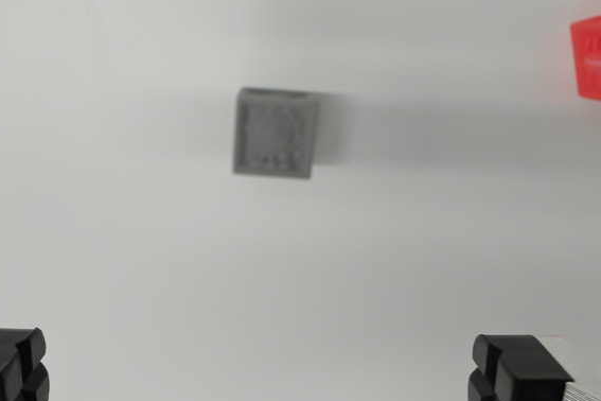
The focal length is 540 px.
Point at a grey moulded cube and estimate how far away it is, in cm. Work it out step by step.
Pixel: (277, 120)
Endpoints: (236, 130), (314, 136)
Apparent size = √((314 - 236)² + (136 - 130)²) = 78 px
Actual size ≈ 5.2 cm
Distance from the camera = focal length · actual size / apparent size = 540 · 5.2 / 78 = 36.0 cm
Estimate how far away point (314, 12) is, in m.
0.39
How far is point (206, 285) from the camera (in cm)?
44.9
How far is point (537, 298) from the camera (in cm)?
44.7
